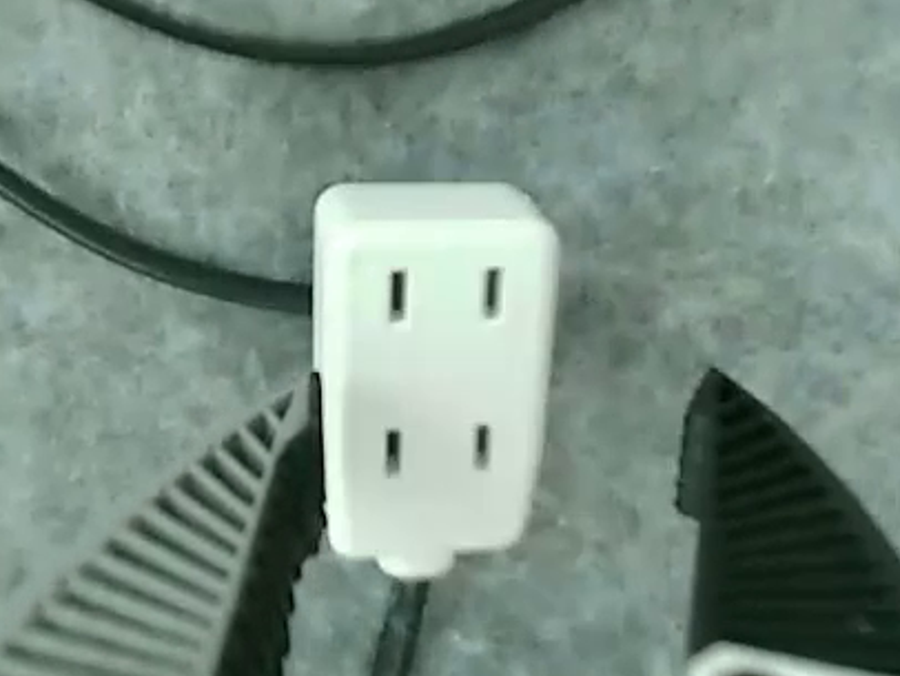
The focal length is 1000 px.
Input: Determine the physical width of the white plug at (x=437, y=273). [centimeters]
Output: approx. 2.9 cm
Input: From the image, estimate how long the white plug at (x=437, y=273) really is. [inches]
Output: approx. 2.1 in
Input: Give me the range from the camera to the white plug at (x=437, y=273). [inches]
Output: approx. 4.9 in
